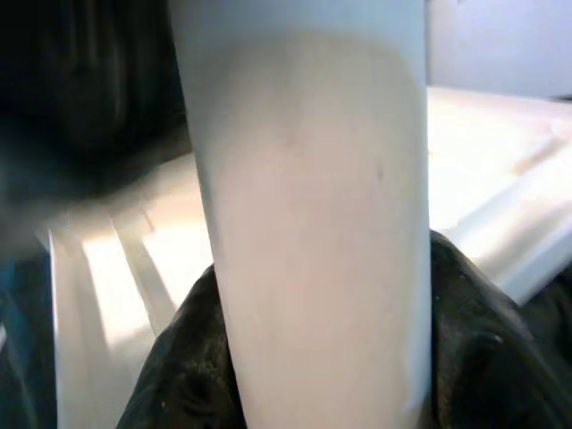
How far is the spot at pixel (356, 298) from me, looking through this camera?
5.5 centimetres
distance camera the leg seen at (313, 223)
5.5 centimetres
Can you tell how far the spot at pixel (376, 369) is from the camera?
5.6 centimetres
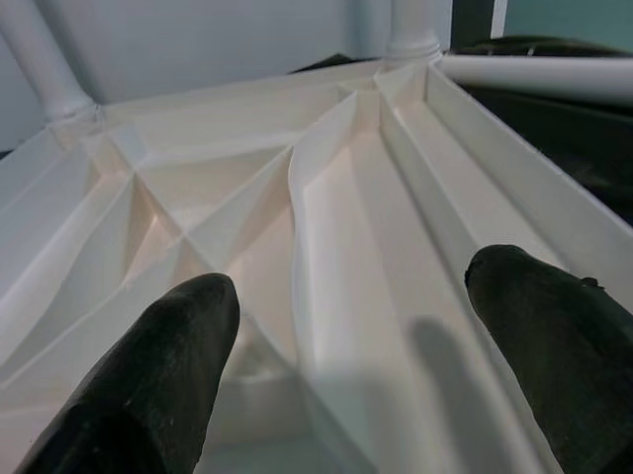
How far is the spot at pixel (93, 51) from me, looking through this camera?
44.5 centimetres
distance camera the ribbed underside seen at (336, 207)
21.5 centimetres
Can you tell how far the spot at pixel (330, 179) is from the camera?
24.5 centimetres
